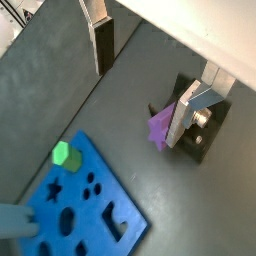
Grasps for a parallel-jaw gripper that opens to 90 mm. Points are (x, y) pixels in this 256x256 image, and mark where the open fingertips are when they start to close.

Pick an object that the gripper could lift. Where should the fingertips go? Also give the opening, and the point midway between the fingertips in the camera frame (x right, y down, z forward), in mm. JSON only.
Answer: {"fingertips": [[63, 174], [76, 142]], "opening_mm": 59, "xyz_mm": [-122, 49, 346]}

